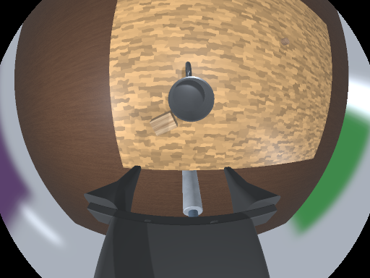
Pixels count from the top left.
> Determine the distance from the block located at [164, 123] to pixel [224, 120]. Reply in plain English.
0.172 m
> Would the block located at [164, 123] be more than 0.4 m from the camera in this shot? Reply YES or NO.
NO
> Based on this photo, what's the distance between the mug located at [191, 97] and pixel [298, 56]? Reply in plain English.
About 0.444 m.
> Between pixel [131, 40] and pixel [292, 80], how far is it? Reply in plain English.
They're about 0.530 m apart.
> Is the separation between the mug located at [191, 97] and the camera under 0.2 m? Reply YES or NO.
NO
